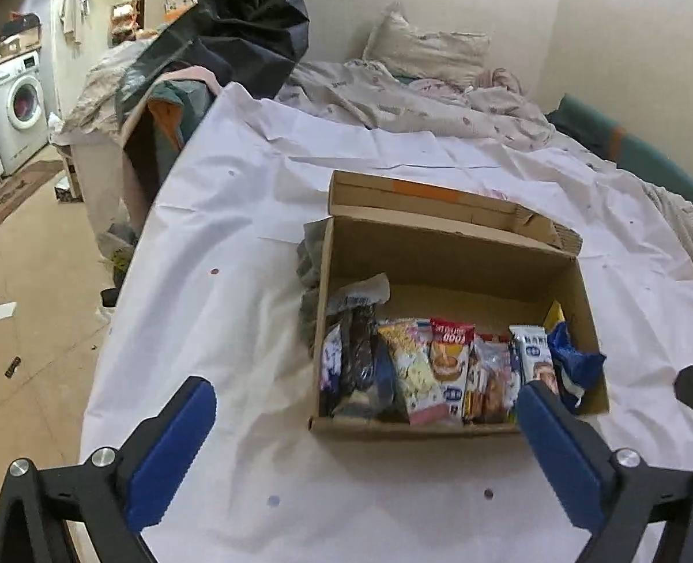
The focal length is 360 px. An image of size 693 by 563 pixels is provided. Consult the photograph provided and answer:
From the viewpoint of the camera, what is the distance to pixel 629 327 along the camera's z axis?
0.425 meters

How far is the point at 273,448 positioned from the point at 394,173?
1.885 ft

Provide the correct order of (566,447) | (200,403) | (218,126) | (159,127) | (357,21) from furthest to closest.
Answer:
(357,21) > (218,126) > (159,127) > (200,403) > (566,447)

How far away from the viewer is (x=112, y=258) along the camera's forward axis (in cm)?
66.3

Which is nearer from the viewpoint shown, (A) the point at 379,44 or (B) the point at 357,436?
(B) the point at 357,436

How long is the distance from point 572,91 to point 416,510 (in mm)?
1925

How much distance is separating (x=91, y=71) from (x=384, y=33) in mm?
1197

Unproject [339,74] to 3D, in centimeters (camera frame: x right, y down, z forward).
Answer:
(-3.5, -81.3, 123.0)

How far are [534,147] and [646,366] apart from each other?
859 mm

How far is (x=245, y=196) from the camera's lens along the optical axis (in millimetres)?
527

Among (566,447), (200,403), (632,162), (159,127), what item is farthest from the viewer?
(632,162)

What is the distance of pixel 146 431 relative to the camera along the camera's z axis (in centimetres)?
7.6

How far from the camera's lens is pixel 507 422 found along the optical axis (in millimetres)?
278

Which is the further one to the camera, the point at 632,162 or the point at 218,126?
the point at 632,162

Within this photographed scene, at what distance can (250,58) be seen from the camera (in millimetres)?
637

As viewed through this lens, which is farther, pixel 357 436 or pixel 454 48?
pixel 454 48

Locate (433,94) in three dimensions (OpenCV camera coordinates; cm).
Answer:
(30.1, -66.5, 111.2)

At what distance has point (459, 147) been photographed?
0.889 metres

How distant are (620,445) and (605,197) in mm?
675

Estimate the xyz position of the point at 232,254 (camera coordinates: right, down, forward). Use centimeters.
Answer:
(-15.3, -3.5, 45.8)

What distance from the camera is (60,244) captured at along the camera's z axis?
1.129m

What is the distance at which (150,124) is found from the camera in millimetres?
469

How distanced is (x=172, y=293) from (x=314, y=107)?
748 mm
